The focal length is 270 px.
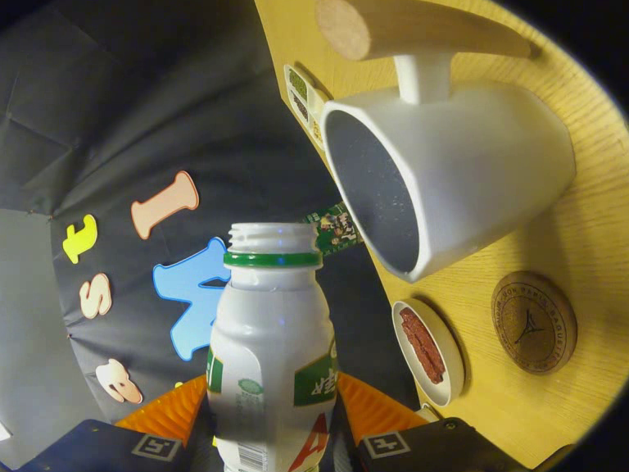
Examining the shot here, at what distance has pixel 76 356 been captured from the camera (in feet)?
2.335

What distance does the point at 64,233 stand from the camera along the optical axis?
2.628 ft

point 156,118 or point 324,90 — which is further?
point 156,118

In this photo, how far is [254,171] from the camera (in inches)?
30.49

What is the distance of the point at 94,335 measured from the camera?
722 mm

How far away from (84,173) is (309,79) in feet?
3.241

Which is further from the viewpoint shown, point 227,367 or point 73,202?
point 73,202

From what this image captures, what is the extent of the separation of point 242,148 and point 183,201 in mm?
268

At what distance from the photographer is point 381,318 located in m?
0.662

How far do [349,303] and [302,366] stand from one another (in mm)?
617

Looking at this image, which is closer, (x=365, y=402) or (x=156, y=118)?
(x=365, y=402)

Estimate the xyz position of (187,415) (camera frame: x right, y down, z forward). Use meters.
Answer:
(-0.048, 0.080, 0.074)

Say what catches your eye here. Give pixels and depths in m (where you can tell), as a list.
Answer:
- white plastic bottle (270, 345): 0.085 m
- white cup (457, 181)
- wooden table (596, 230)
- round cork coaster (533, 321)
- small white dish (429, 351): 0.316 m

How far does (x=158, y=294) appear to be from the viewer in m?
0.730

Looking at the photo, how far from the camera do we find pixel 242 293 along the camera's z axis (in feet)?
0.305

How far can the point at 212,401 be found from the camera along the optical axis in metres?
0.088

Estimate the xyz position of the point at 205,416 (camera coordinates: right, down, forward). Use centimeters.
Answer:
(-4.5, 8.8, 8.3)

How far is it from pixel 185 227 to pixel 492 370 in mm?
836
